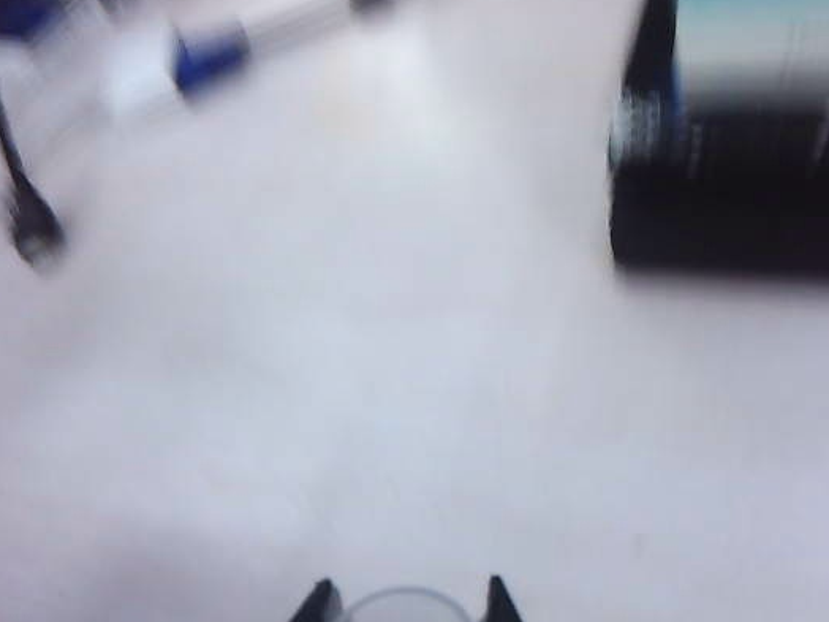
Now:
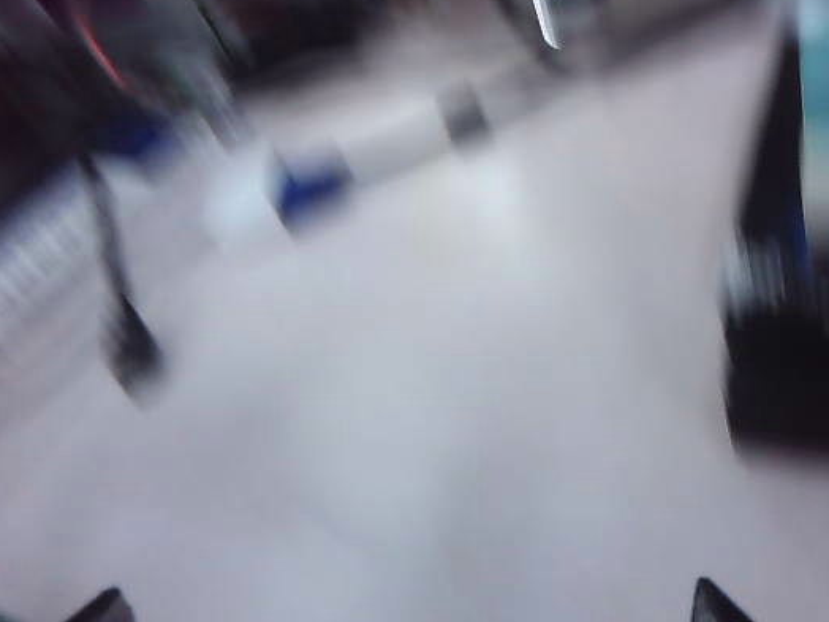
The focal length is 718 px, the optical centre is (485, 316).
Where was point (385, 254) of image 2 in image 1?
[292, 126]
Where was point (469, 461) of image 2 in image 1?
[381, 312]
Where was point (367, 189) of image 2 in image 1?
[268, 61]
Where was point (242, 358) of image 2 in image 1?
[150, 229]
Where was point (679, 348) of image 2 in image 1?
[573, 206]
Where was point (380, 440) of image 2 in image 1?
[295, 299]
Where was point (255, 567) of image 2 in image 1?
[178, 415]
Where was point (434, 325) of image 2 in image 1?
[344, 192]
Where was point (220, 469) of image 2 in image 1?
[136, 332]
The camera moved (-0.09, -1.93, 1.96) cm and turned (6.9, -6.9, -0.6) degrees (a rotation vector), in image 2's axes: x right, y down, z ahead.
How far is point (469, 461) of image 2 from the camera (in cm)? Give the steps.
Same point in image 1: (381, 312)
Lens distortion: small
Corrected for the turn = (381, 312) rotated by (-6.9, 6.9, 0.6) degrees = (467, 398)
Disparity in y = 398 - 461 = -63 px
Pixels from centre = 398 - 316 = 82 px
Depth = (focal length × move down - pixels from centre × move ahead) / disparity = (718 × (-1.93) - 82 × 1.96) / (-63) = (-1385.74 - 160.72) / (-63) = -1546.46 / (-63) = 24.5 cm
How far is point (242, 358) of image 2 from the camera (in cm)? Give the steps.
Same point in image 1: (150, 229)
Lens distortion: small
Corrected for the turn = (150, 229) rotated by (-6.9, 6.9, 0.6) degrees = (253, 315)
Disparity in y = 315 - 358 = -43 px
Pixels from centre = 315 - 316 = -1 px
Depth = (focal length × move down - pixels from centre × move ahead) / disparity = (718 × (-1.93) - (-1) × 1.96) / (-43) = (-1385.74 - (-1.96)) / (-43) = -1383.78 / (-43) = 32.2 cm
